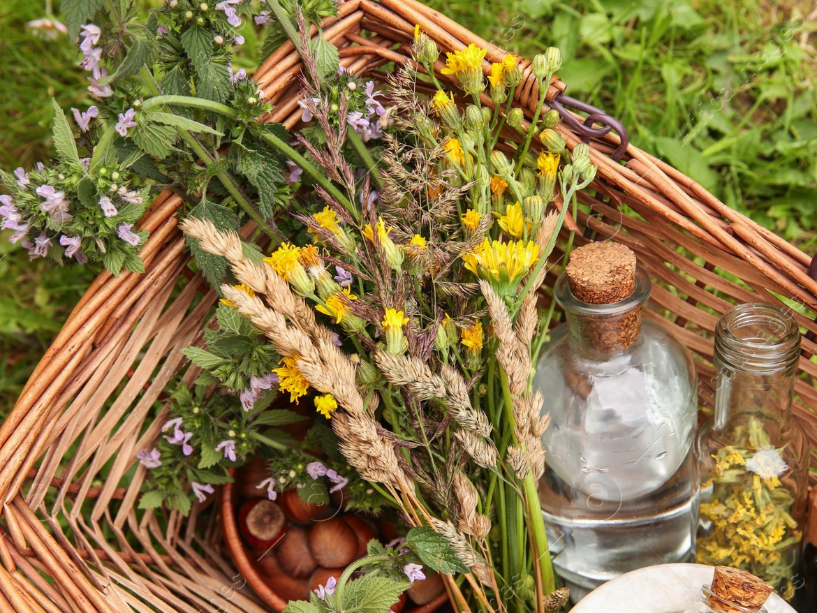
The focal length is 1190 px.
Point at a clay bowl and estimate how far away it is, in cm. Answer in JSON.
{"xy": [265, 586], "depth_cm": 53.0}
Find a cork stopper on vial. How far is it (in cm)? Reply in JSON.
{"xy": [605, 287], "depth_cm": 46.1}
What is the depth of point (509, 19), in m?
0.712
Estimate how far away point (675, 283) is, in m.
0.529
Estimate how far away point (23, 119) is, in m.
0.707
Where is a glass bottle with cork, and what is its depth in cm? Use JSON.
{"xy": [613, 426], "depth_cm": 50.1}
